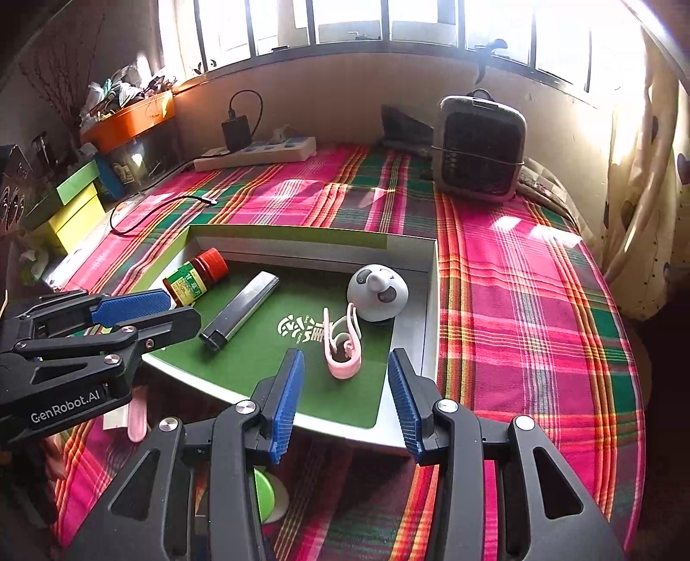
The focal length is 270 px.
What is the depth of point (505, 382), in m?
0.147
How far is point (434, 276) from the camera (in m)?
0.179
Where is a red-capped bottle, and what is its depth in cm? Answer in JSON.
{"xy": [196, 278], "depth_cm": 19.7}
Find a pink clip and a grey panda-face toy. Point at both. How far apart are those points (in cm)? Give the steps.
Pink clip: at (343, 345), depth ≈ 16.6 cm
Grey panda-face toy: at (378, 292), depth ≈ 17.9 cm
Gap across the image ≈ 4.1 cm
Depth gap = 17.9 − 16.6 = 1.3 cm
Total distance = √(gap across the image² + depth gap²) = √(4.1² + 1.3²) = 4.3 cm
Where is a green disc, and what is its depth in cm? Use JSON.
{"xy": [263, 496], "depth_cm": 9.1}
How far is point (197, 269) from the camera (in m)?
0.198
